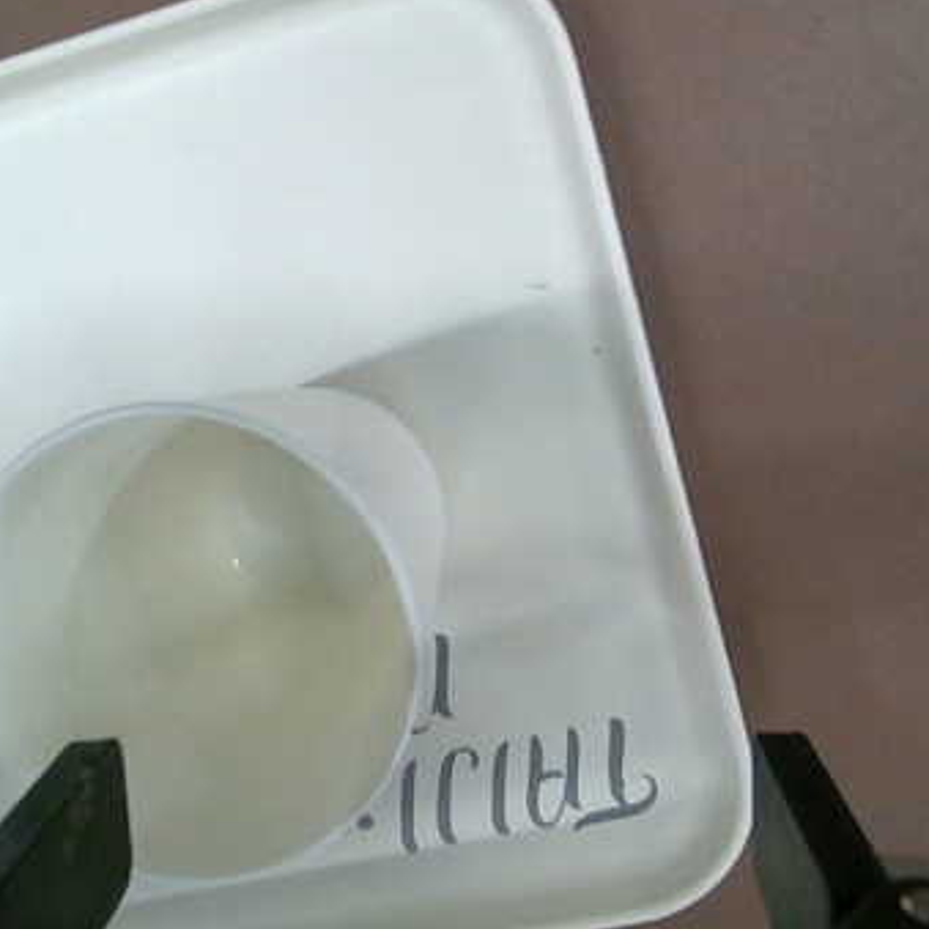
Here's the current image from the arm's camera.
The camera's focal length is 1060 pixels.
Moving sideways, through which edge could the cup leave the frame after the shorter trip: right or left?
Left
Scanning the gripper right-to-left across the camera view, does it line up with the cup after or before crossing where it is now?
After
Would the horizontal pixel coordinate of the centre be smaller than that of the tray located at (321, 171)?
No
In normalised coordinates running from -1 at the right edge to +1 at the left edge, is the tray located at (321, 171)'s horizontal coordinate negative or positive?
Positive
